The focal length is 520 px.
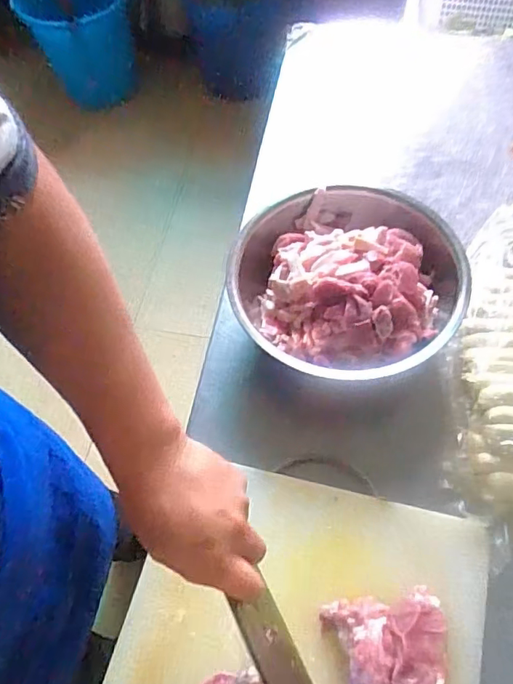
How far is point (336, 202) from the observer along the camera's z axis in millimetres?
637

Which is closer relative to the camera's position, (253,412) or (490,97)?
(253,412)

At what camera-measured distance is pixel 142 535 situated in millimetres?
338

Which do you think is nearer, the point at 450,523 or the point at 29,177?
the point at 29,177

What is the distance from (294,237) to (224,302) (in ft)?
0.373

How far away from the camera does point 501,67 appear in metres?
0.872

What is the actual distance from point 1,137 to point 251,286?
0.381m

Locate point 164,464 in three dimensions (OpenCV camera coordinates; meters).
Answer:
(-0.059, 0.080, 0.334)

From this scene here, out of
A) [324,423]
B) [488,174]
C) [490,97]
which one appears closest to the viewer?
[324,423]

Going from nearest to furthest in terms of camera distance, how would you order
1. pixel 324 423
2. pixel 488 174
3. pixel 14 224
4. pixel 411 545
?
pixel 14 224
pixel 411 545
pixel 324 423
pixel 488 174

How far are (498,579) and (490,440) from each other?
132mm

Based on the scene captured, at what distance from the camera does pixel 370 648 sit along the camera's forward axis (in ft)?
1.332

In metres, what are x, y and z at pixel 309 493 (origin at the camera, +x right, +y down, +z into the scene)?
(0.054, 0.152, 0.506)

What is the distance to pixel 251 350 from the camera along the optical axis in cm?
61.4

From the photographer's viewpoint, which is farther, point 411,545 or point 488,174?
point 488,174

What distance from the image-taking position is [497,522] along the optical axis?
0.479m

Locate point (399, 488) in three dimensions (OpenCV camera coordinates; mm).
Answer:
(152, 155, 528)

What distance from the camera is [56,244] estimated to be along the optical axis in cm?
29.8

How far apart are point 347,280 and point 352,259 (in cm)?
3.8

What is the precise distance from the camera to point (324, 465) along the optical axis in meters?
0.541

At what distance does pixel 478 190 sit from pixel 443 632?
1.847 feet

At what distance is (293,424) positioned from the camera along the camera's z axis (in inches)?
23.28

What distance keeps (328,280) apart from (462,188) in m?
0.319
